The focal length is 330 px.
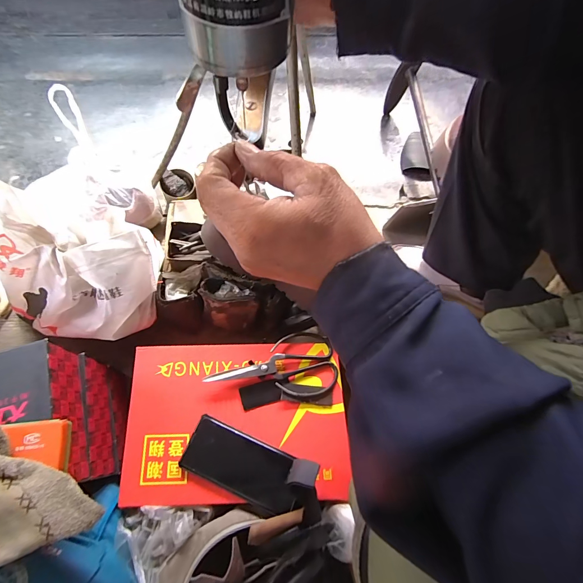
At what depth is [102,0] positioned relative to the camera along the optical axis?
1047 mm

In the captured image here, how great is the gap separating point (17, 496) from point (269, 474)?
0.284 metres

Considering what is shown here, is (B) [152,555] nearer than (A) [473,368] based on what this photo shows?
No

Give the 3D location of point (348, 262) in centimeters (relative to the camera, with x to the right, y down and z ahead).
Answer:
(3.4, -1.7, 20.7)

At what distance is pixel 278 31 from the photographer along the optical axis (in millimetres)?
168

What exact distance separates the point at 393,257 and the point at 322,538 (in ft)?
1.248

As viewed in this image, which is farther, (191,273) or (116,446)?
(191,273)

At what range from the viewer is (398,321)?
196 mm

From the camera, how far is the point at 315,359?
51.0 cm

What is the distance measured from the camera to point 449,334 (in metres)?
0.189

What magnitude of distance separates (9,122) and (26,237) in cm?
55.5

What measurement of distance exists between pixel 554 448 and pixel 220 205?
20.8cm

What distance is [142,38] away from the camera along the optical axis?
0.990 m

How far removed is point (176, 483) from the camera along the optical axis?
1.382ft

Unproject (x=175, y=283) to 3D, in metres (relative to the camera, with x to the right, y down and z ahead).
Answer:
(-0.213, -0.013, 0.582)

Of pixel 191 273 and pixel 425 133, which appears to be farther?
pixel 425 133

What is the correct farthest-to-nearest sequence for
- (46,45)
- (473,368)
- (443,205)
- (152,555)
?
(46,45) → (443,205) → (152,555) → (473,368)

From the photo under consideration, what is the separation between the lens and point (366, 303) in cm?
20.5

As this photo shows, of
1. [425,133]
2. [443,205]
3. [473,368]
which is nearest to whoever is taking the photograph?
[473,368]

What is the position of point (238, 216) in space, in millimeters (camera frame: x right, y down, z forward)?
(-33, -45, 198)

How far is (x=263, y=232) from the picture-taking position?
0.196 meters

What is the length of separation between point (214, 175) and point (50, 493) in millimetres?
321

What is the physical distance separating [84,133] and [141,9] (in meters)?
0.752
